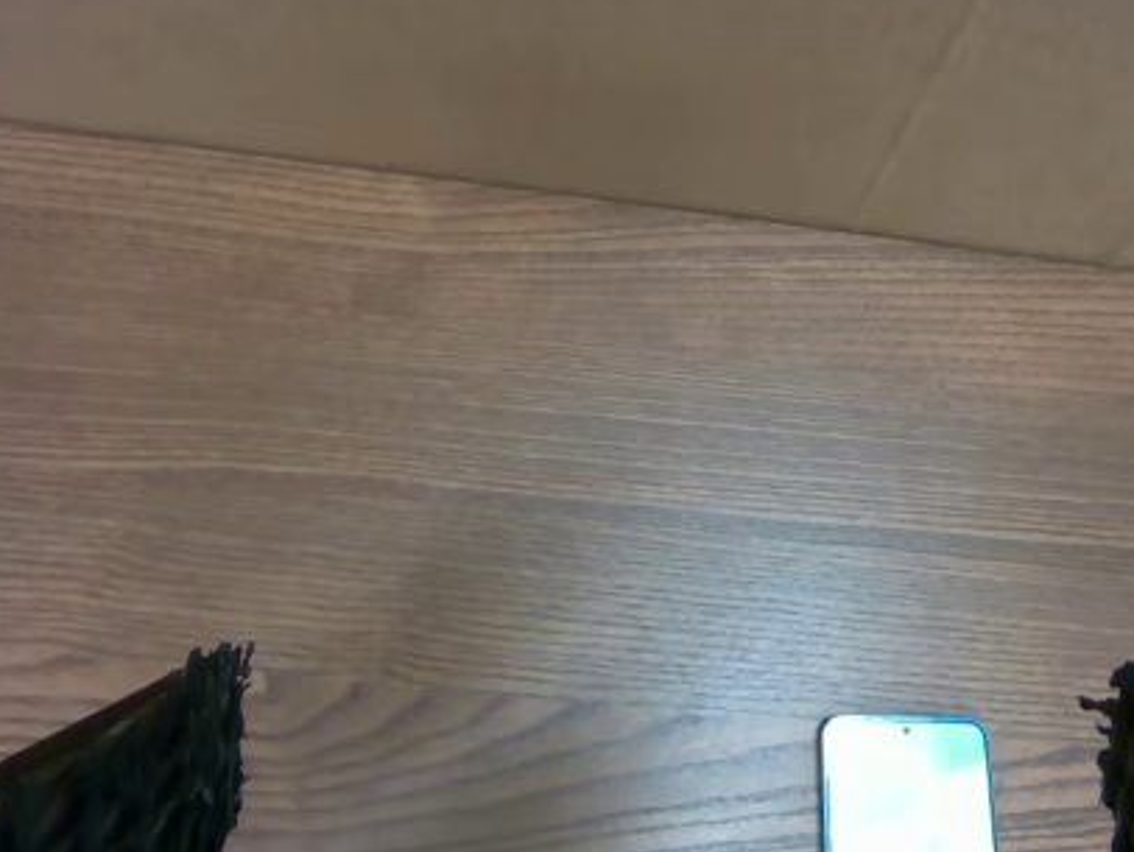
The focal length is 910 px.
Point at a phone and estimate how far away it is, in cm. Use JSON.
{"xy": [909, 764], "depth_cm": 39.7}
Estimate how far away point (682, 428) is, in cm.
44.7
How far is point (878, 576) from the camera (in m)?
0.433
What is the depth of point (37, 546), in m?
0.395
